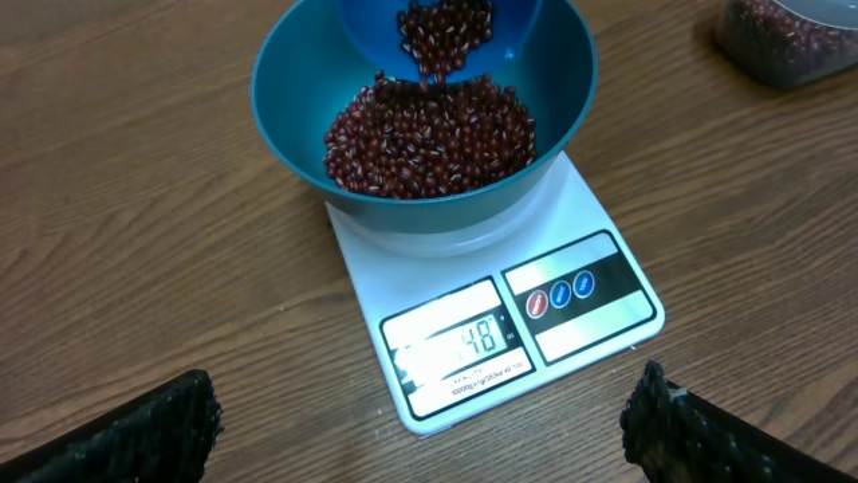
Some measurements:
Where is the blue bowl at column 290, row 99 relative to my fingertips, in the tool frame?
Using the gripper's own axes, the move from the fingertips to the blue bowl at column 290, row 99 is 77 mm to the left, 37 mm up and 179 mm forward.

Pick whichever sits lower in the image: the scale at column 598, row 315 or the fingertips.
In the image, the fingertips appear lower than the scale at column 598, row 315.

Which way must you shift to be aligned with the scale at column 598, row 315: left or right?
Measured against the claw, the scale at column 598, row 315 lies right.

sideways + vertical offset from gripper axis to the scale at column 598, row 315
To center the scale at column 598, row 315 on the tool axis, the gripper moves 90 mm to the right and 65 mm down.

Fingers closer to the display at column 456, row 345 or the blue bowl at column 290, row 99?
Of the blue bowl at column 290, row 99 and the display at column 456, row 345, the fingers are closer to the display.

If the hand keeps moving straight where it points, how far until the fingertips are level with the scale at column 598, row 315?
Projected onto the approach axis, the distance from the fingertips to the scale at column 598, row 315 comes to 121 mm.

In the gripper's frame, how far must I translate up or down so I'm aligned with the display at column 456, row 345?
The gripper's vertical error to the display at column 456, row 345, expressed in its own frame, is 77 mm down.

